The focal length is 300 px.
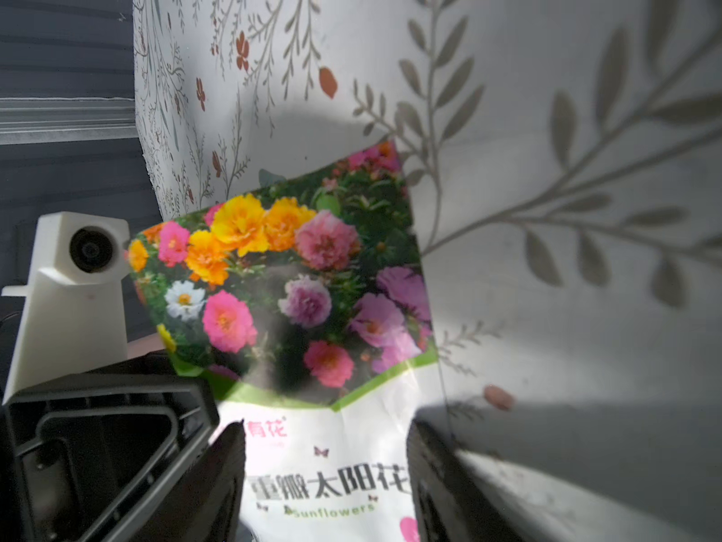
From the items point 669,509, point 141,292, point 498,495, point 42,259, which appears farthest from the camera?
point 42,259

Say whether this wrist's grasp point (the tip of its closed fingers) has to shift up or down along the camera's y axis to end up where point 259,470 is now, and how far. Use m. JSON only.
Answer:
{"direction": "down", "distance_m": 0.018}

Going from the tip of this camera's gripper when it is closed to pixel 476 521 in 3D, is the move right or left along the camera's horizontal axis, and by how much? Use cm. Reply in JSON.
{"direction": "right", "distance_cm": 3.2}

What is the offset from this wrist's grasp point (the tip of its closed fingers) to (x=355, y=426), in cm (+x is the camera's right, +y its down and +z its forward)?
(0.7, -0.2, 0.5)

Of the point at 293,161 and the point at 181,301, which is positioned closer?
the point at 181,301

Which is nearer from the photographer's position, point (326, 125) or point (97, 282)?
point (326, 125)

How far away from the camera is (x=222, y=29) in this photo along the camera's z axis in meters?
0.130

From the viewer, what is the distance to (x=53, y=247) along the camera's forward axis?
0.408ft

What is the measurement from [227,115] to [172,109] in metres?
0.132

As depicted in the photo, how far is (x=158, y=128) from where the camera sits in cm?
30.3

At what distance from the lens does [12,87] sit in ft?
1.162

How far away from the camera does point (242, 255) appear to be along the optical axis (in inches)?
3.20

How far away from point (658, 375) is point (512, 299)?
0.022 m

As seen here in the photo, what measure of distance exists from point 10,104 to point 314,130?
56.8cm

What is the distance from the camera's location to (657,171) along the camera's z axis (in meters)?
0.044

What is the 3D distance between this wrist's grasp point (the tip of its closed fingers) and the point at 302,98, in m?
0.103

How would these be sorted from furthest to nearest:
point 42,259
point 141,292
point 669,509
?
point 42,259 > point 141,292 > point 669,509

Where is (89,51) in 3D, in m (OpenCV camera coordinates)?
(-0.345, -0.260, 0.347)

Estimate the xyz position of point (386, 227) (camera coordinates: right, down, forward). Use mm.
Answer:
(6, -10, 74)

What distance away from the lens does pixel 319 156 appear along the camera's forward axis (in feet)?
0.325

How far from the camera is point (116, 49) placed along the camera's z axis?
35.4cm

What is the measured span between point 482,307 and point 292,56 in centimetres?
9.3

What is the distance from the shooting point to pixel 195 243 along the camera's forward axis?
0.084 m

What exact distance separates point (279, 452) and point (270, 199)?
83mm

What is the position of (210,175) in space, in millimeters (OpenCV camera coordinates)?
(-103, -61, 197)

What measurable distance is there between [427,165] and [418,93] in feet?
0.048

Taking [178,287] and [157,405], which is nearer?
[178,287]
